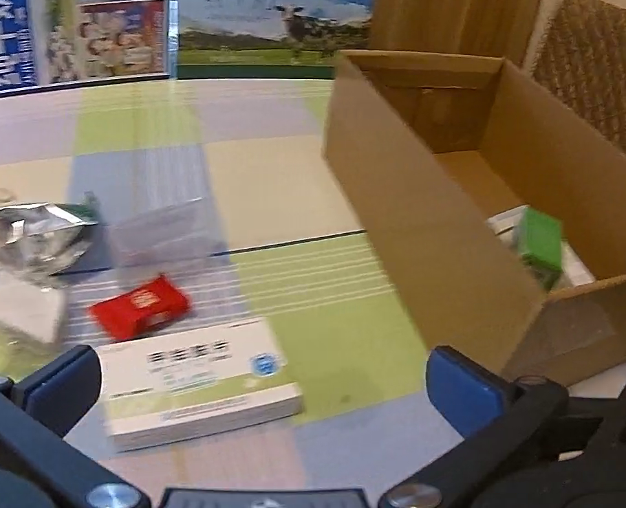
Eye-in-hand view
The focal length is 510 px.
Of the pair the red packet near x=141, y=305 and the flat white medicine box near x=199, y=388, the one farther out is the red packet.
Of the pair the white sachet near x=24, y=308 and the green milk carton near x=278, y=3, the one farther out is the green milk carton.
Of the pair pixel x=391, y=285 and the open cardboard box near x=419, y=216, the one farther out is pixel x=391, y=285.
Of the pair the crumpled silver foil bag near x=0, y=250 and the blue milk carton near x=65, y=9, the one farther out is the blue milk carton.
